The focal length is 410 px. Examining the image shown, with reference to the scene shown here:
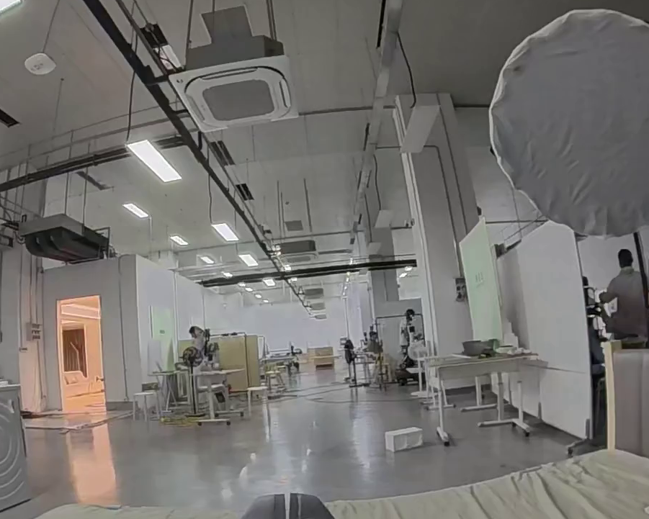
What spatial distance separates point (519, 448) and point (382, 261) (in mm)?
5746

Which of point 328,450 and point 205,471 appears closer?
point 205,471

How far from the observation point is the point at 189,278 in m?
8.17

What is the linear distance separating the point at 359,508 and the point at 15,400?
2455mm

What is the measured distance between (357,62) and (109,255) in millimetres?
5832

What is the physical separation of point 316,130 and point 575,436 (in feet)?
22.11

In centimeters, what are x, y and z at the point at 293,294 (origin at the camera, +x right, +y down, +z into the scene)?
(-61.3, 69.7, 810.3)

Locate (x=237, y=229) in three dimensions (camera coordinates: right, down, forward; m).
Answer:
(-1.827, -0.647, 8.531)

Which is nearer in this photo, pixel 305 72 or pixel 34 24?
pixel 34 24

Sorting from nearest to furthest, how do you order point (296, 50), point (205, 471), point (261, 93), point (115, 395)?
1. point (205, 471)
2. point (261, 93)
3. point (296, 50)
4. point (115, 395)

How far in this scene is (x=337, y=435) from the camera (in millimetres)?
4168

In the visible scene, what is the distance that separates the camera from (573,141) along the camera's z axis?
4.150 ft

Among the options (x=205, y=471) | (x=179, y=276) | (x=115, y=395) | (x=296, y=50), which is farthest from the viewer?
(x=179, y=276)

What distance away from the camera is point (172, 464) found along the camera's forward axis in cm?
335.8

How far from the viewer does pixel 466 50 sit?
18.819ft

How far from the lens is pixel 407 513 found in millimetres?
952

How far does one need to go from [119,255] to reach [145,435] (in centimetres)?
426.0

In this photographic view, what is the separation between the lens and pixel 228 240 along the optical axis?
332.01 inches

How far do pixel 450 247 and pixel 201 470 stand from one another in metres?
5.01

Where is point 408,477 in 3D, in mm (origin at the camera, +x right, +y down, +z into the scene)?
(622, 1515, 2576)

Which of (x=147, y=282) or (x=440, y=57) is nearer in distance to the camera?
(x=440, y=57)

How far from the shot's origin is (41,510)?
192.8 centimetres

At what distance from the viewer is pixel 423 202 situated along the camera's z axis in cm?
669.7
